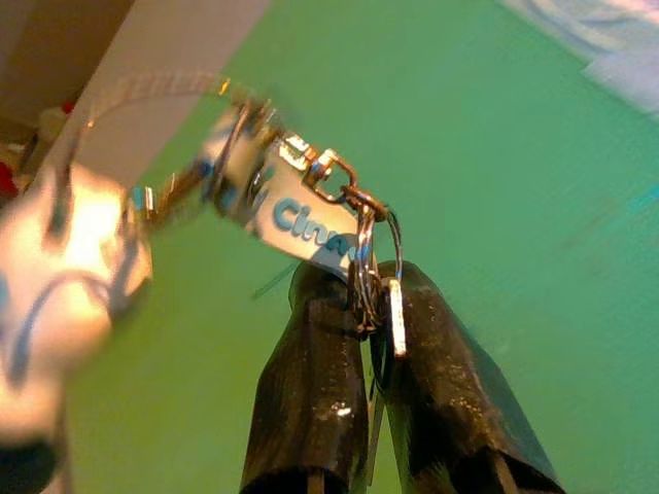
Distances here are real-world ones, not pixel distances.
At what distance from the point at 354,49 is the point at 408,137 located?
0.085 meters

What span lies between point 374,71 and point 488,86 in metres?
0.075

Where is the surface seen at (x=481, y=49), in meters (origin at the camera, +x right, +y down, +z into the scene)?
(0.079, -0.098, 0.212)

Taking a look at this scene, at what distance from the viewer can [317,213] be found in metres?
0.085

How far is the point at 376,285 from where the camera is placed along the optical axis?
78mm

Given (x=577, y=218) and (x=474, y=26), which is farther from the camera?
(x=474, y=26)

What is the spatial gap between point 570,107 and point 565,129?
10mm

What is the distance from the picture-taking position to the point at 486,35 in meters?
0.213

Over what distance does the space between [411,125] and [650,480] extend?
0.176m

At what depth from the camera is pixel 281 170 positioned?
84mm

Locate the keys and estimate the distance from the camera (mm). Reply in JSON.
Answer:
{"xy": [366, 270], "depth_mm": 79}

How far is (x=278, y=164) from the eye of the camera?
0.084 m

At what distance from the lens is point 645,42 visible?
0.166m

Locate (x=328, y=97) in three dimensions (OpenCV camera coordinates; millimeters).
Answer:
(0, -93, 268)

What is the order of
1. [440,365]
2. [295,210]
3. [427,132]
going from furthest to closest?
[427,132]
[295,210]
[440,365]

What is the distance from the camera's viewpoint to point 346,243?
84mm

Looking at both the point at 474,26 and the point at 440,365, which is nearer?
the point at 440,365

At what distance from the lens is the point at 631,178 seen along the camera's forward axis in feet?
0.512
